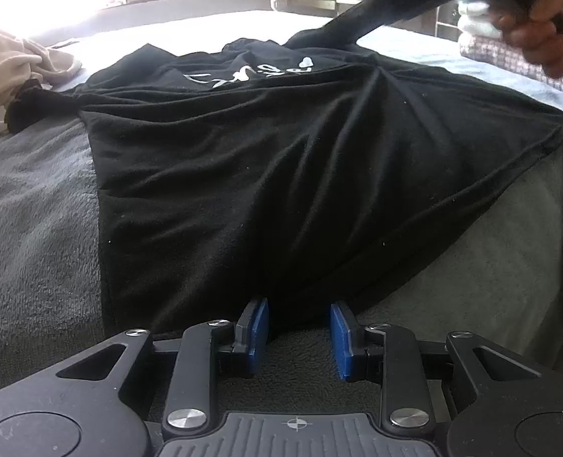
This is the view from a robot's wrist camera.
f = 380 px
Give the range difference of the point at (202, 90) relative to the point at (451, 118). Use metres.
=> 0.06 meters
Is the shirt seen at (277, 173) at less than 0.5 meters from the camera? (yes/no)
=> yes
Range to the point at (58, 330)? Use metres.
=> 0.14 meters
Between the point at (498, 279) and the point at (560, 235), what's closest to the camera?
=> the point at (498, 279)
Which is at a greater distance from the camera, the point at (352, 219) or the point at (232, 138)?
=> the point at (232, 138)
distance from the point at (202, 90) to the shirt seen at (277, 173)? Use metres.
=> 0.19 meters
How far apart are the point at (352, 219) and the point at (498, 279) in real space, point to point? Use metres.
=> 0.09 meters
